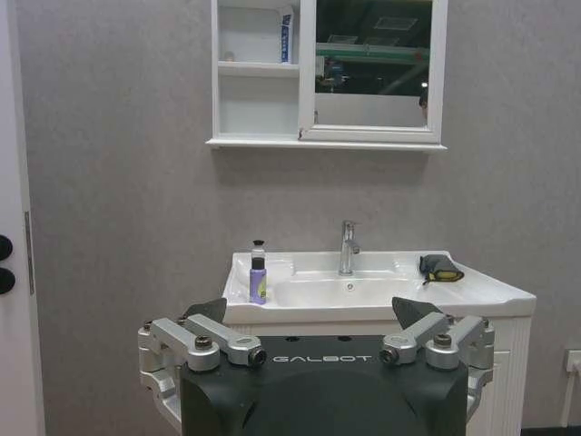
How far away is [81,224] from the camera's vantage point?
4.081 ft

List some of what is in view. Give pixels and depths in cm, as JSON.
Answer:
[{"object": "purple bottle", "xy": [258, 281], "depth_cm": 93.3}]

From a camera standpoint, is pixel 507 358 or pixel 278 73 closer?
pixel 507 358

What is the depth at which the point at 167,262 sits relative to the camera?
50.72 inches

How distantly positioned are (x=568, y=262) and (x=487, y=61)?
2.815 feet

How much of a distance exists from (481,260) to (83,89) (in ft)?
5.116

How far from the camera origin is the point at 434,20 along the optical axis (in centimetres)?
115.3

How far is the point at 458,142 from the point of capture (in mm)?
1306

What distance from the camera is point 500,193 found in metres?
1.348

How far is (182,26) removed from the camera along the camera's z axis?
1172 millimetres

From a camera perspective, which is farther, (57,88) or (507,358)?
(57,88)

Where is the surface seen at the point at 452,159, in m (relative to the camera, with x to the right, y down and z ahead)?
(0.598, -0.230, 1.314)

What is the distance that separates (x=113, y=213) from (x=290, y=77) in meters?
0.776

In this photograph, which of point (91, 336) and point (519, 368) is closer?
point (519, 368)

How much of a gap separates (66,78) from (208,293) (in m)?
0.867

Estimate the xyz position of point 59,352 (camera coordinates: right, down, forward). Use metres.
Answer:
(-0.858, 0.487, 1.313)

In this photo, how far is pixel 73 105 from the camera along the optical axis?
3.864 feet

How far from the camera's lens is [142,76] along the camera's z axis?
3.877 ft
